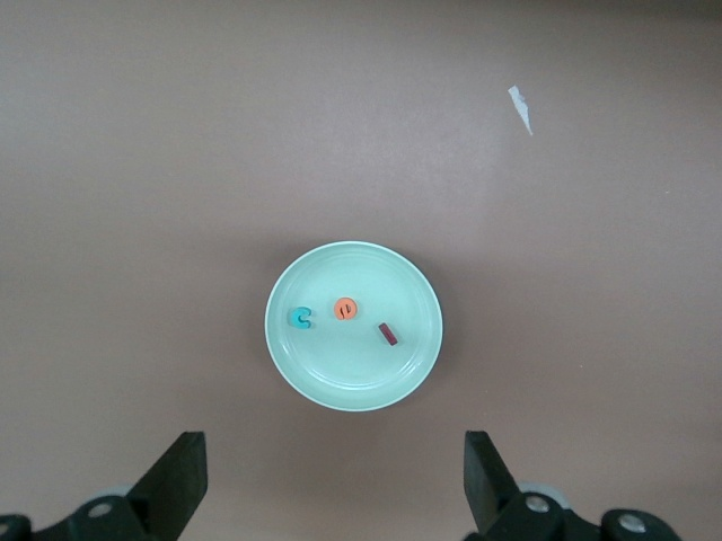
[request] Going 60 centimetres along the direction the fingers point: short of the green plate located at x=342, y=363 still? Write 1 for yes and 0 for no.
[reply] 0
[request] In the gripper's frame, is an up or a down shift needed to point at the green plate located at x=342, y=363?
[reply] down
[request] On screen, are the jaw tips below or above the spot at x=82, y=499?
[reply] above
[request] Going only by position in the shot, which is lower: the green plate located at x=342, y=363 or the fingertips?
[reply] the fingertips
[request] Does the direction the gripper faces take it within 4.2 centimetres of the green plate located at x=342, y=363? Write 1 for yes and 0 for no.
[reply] 0
